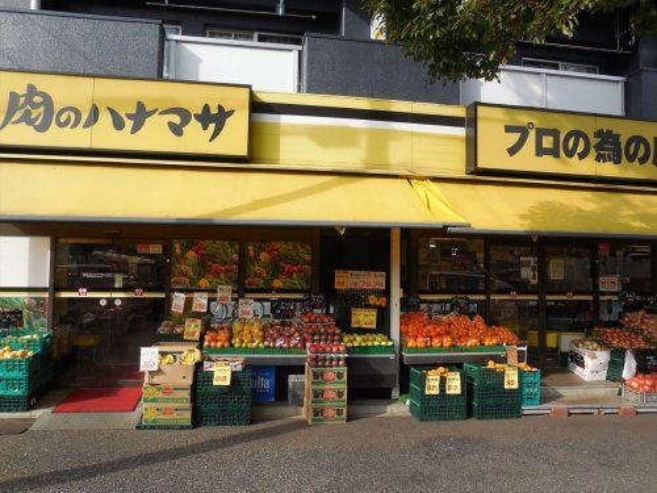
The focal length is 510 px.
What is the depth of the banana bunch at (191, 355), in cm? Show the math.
Opposite edges: (180, 356), (201, 356)
True size ≈ 27.9 cm
Size in pixels = 201 − 180 = 21 px
Distance from the camera = focal length × true size / size in pixels = 510 × 27.9 / 21 = 677.6 cm
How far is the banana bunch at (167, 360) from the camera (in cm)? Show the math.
Opposite edges: (158, 359), (176, 359)
True size ≈ 23.4 cm
Size in pixels = 176 − 158 = 18 px
Distance from the camera = focal length × true size / size in pixels = 510 × 23.4 / 18 = 663.0 cm
